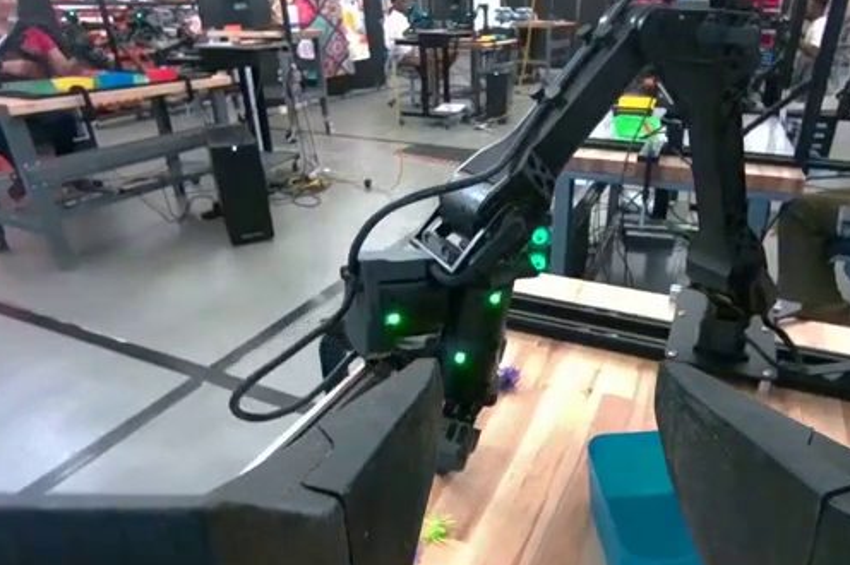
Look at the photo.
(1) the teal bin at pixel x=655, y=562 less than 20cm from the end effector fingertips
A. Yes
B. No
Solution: B
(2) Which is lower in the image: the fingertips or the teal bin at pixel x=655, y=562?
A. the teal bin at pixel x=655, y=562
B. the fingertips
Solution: A
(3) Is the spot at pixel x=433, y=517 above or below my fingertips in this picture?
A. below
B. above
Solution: A
